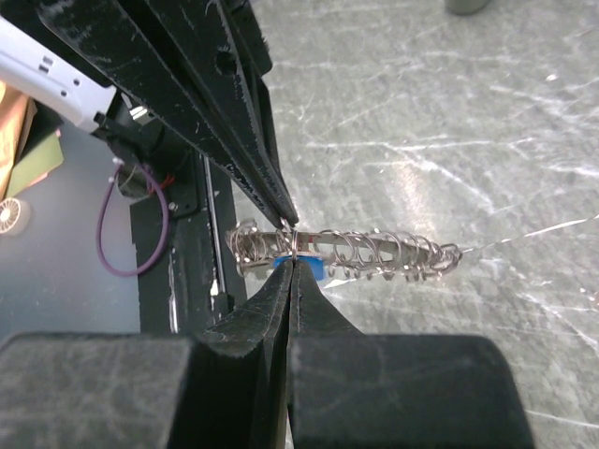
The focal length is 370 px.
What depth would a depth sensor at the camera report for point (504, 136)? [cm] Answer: 44.0
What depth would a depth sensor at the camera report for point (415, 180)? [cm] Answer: 45.4
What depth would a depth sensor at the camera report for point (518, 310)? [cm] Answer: 38.1
